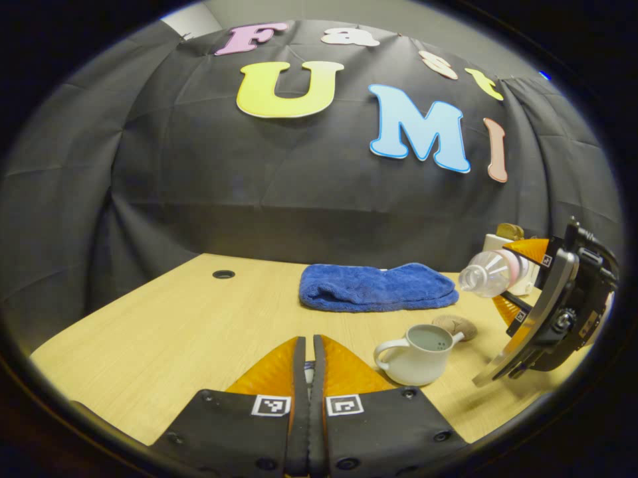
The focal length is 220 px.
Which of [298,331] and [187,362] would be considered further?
[298,331]

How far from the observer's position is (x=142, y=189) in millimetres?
509

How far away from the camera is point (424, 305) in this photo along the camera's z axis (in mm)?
402

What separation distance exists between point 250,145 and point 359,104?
0.390 metres

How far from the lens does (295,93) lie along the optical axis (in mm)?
531

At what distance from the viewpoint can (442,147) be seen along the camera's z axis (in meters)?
0.583

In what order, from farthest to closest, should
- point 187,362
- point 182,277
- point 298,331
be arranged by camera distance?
point 182,277 → point 298,331 → point 187,362

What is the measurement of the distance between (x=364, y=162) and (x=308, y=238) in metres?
0.316

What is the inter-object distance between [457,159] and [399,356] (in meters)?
0.732

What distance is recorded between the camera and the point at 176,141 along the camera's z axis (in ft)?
1.633

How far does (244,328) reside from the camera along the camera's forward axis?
0.994ft

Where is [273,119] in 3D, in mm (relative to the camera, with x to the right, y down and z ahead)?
(-132, -417, 543)

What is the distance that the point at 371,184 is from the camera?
0.614m

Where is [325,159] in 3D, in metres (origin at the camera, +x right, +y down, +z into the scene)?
(0.021, -0.269, 0.595)

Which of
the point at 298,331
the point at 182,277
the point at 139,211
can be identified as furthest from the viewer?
the point at 139,211

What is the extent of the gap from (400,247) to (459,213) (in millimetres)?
268

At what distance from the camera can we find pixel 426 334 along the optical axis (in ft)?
0.748

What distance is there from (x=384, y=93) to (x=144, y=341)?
96.5 cm

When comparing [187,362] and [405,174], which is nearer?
[187,362]

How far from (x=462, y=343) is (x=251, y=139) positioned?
0.765 meters

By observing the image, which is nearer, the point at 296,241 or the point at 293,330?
the point at 293,330

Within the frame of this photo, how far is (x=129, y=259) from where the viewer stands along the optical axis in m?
0.535

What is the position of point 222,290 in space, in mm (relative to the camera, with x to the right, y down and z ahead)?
(-214, 129, 424)
